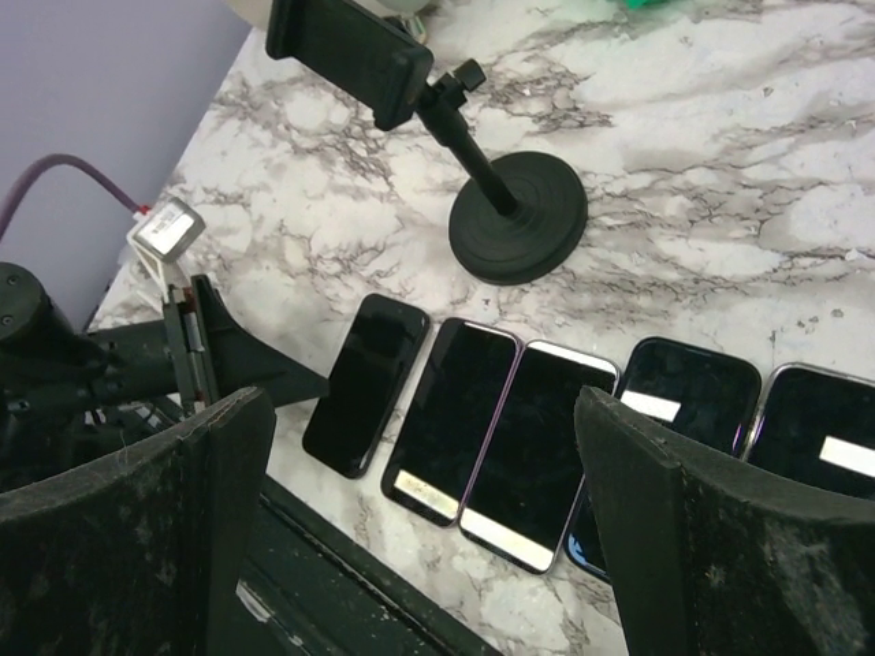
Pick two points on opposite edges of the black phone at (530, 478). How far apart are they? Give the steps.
Actual span ≈ 14.3 cm
Edge pixels: (501, 556), (578, 352)
Span in the image = √((578 − 501)² + (556 − 352)²) = 218 px
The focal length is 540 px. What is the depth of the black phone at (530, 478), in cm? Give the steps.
Depth = focal length × actual span ÷ span in the image = 540 × 14.3 ÷ 218 = 35.4 cm
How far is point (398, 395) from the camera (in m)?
0.427
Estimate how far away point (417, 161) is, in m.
0.500
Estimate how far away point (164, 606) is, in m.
0.091
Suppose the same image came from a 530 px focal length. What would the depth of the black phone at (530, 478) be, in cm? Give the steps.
Depth = focal length × actual span ÷ span in the image = 530 × 14.3 ÷ 218 = 34.8 cm
